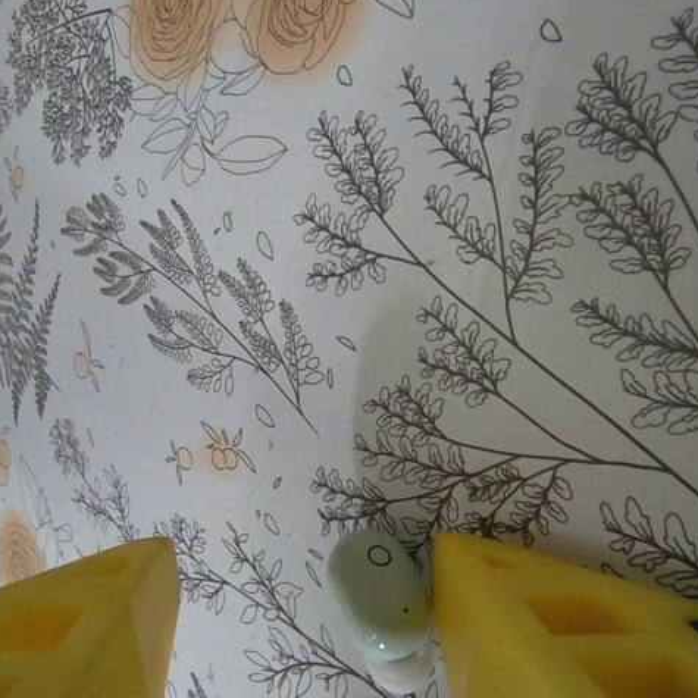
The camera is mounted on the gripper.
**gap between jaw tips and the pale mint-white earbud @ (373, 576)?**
1.3 centimetres.

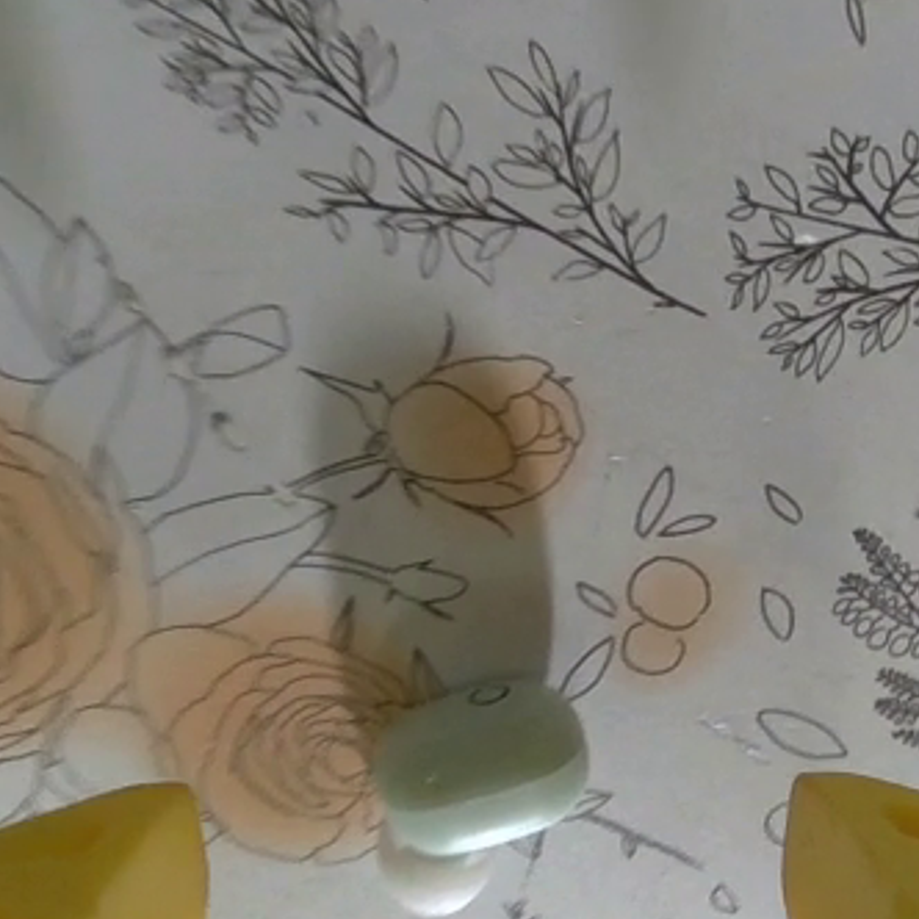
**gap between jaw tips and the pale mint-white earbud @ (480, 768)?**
1.3 centimetres.

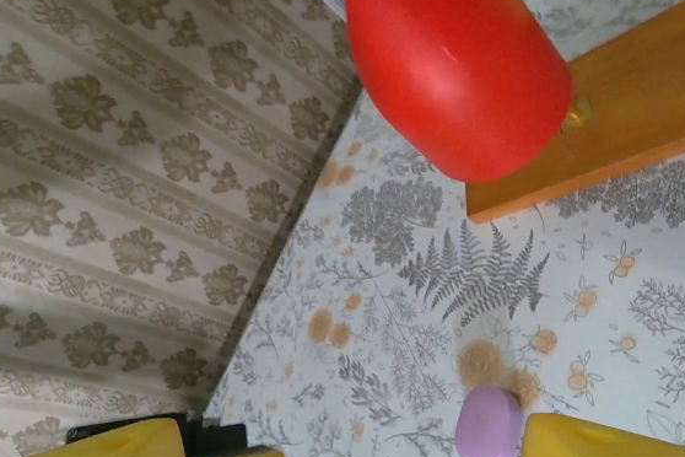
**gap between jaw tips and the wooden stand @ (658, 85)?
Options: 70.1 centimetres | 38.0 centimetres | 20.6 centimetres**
38.0 centimetres

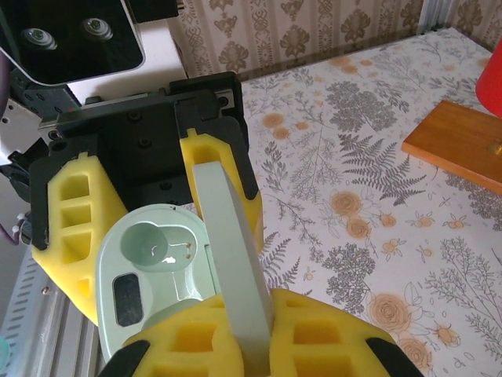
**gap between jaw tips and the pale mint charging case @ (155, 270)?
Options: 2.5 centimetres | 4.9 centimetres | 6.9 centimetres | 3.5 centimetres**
3.5 centimetres

